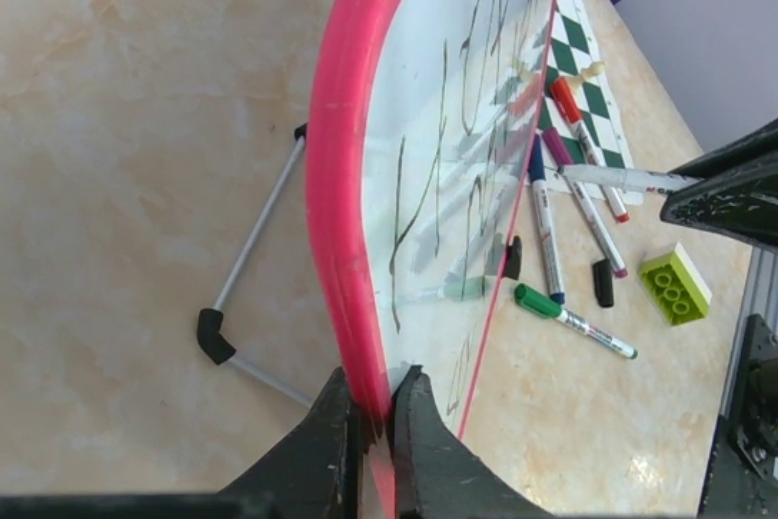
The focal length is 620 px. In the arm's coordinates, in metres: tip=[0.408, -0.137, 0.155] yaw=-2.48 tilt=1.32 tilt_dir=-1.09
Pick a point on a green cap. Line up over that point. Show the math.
Green cap: pixel (531, 298)
Going straight down, the gripper lands at: (180, 463)
Offset right in the image ≈ 0.233 m
Offset up in the image ≈ 0.134 m
Image right, in the arm's axes = (cos(yaw), sin(yaw)) = (cos(-2.48), sin(-2.48)) = (-0.789, -0.614)
Image up, in the arm's axes = (-sin(yaw), cos(yaw)) = (0.614, -0.789)
Move = offset right × image right + offset up × image up = 0.233 × (-0.789, -0.614) + 0.134 × (0.614, -0.789) = (-0.102, -0.249) m
New position = tip + move = (0.408, -0.137) + (-0.102, -0.249) = (0.306, -0.386) m
Distance to move = √((-0.102)² + (-0.249)²) = 0.269 m
Lined up before the move (within 0.02 m)? 0.269 ≥ 0.02, so no
